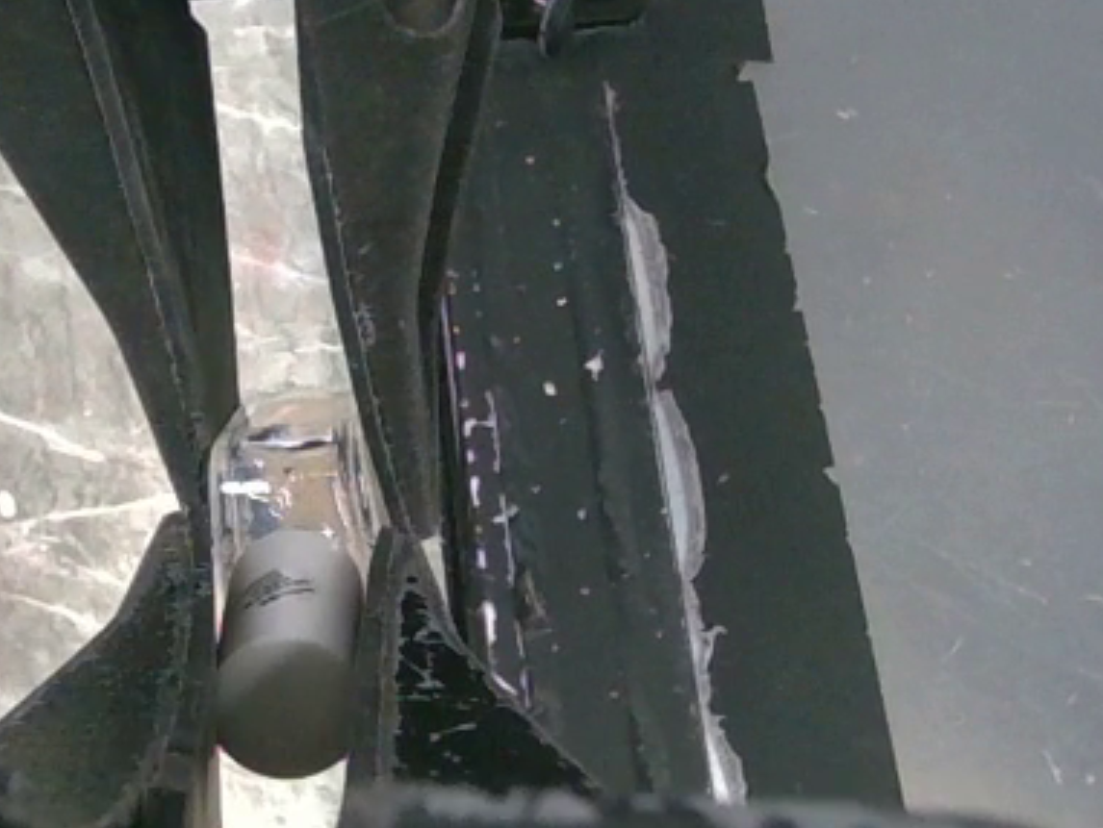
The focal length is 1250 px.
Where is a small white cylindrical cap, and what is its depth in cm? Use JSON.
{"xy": [284, 624], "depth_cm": 11.1}
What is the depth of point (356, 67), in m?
0.115
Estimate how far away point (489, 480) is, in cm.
39.3
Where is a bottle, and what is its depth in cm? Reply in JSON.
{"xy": [293, 474], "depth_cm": 14.5}
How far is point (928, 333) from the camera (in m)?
0.409
